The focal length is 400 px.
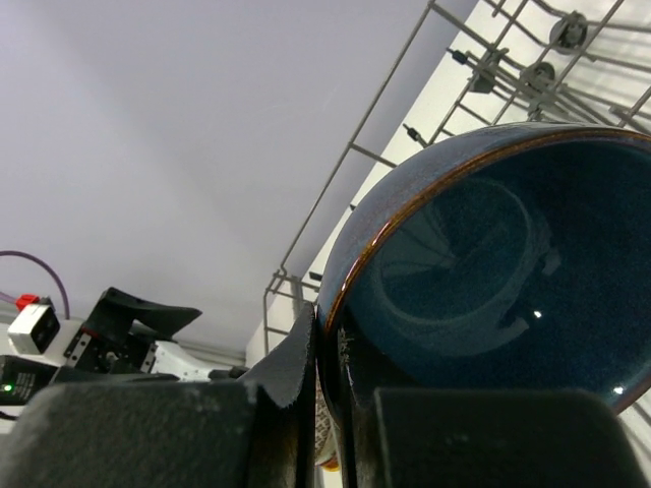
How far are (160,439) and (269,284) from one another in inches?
36.83

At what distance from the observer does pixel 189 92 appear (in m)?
0.658

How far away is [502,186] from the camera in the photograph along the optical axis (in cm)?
16.3

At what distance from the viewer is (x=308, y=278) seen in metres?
0.855

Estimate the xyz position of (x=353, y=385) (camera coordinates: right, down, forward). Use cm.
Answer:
(0.4, 2.4, 7.2)

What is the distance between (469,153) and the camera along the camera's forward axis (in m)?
0.101

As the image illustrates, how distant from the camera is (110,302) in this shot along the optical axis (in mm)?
499

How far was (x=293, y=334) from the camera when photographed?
4.15 inches

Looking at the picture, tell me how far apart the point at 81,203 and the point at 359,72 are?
57.2 cm

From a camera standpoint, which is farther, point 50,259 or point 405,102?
point 50,259

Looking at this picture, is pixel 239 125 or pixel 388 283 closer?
pixel 388 283

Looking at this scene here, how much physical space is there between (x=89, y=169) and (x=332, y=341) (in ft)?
2.550

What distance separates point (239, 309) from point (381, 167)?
0.516 metres

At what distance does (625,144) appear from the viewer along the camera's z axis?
0.366ft

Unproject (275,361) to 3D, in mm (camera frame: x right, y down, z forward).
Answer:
(-13, 24, 88)

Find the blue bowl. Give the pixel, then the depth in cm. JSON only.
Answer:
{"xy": [488, 276], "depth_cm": 17.9}

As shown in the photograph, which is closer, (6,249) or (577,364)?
(577,364)

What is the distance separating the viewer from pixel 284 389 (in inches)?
2.75
